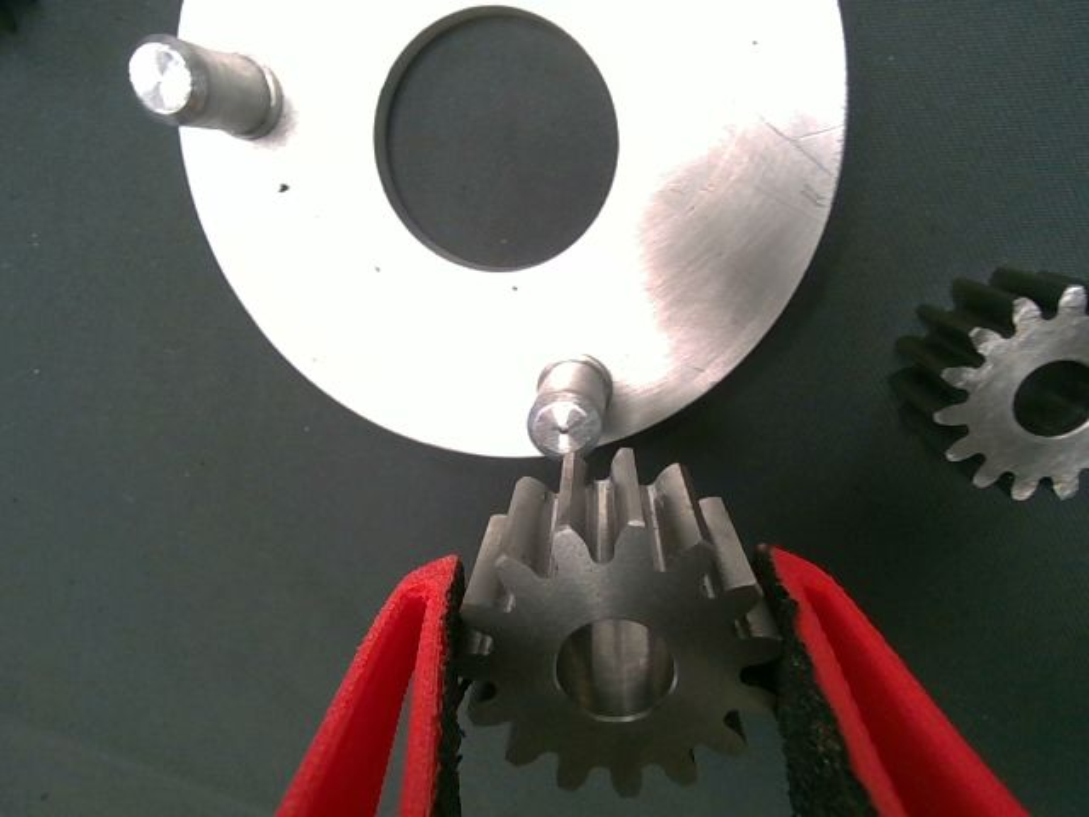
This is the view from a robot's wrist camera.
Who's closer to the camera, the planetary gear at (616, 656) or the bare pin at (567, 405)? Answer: the planetary gear
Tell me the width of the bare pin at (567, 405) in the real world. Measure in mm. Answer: about 14 millimetres
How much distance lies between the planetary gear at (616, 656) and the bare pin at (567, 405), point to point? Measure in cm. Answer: about 4.7 centimetres
